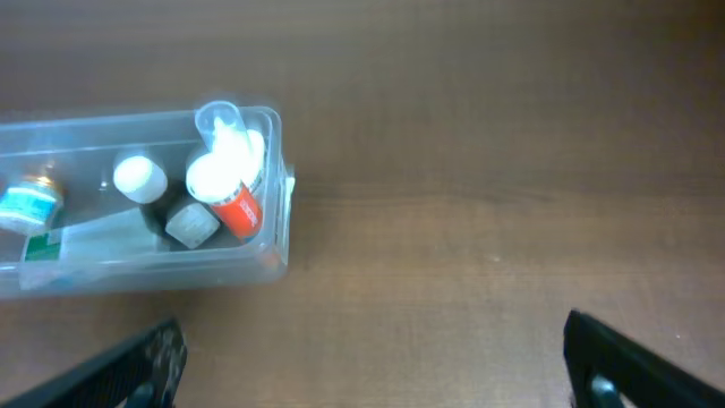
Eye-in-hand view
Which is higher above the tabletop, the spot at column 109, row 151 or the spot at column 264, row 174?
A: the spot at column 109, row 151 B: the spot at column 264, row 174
B
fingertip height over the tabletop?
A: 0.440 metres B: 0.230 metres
B
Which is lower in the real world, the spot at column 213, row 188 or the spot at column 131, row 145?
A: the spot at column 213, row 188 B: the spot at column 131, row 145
B
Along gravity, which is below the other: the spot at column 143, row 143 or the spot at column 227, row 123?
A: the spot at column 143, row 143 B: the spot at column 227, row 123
A
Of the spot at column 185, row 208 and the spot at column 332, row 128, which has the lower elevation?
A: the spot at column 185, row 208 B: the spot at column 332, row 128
B
